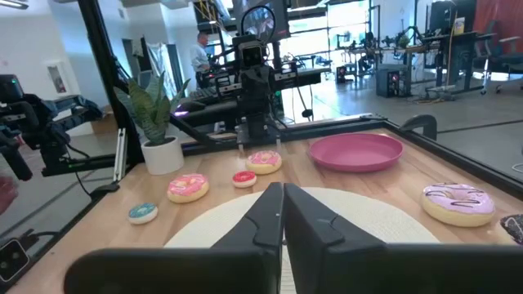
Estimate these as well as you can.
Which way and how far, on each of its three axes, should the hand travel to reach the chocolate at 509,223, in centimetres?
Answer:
Move 27.2 cm right, 12.8 cm down and 15.6 cm forward.
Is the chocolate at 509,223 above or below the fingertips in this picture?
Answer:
In the picture, the chocolate at 509,223 is below the fingertips.
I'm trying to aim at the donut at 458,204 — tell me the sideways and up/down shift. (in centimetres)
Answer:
Slide 24.8 cm right and 13.1 cm down.
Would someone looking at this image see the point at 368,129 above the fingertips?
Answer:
Yes.
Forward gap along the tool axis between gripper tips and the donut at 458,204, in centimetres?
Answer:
About 20.1 cm, forward only.
